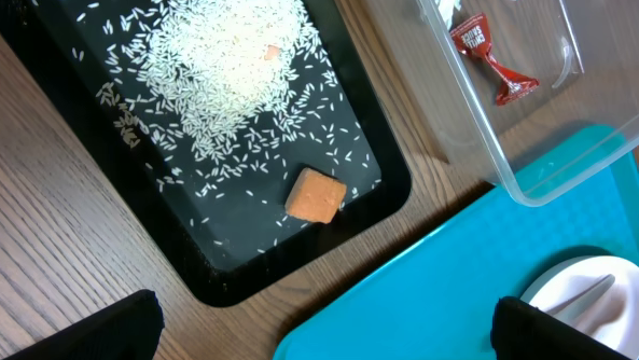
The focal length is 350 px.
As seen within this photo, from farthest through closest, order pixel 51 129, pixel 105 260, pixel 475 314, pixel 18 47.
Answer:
pixel 475 314 > pixel 105 260 > pixel 51 129 > pixel 18 47

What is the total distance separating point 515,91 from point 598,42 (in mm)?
104

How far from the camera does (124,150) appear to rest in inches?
10.22

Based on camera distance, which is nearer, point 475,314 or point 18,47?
point 18,47

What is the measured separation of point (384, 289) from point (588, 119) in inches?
10.38

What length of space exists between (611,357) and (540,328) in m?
0.01

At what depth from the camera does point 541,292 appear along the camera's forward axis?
0.34m

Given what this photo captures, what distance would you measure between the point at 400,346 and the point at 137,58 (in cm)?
34.3

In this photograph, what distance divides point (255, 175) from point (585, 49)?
32.2 cm

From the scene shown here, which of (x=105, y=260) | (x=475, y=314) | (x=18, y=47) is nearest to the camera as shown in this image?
(x=18, y=47)

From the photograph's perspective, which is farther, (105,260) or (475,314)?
(475,314)

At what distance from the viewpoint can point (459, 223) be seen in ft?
1.08

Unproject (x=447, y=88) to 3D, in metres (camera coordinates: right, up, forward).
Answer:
(0.083, 0.059, 0.226)

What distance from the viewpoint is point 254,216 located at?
0.954ft

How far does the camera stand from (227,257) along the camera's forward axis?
0.963 feet

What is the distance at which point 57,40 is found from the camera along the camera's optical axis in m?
0.24

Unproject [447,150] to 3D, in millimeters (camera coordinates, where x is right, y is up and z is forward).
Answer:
(113, 26, 307)

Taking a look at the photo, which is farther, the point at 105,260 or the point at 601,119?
the point at 601,119

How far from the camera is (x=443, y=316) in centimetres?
34.8

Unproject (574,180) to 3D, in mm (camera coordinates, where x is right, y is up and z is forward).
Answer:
(172, 0, 230)

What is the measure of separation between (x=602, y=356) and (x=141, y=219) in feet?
0.81

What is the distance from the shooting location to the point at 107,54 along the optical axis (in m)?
0.25

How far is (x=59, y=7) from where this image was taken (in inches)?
9.35
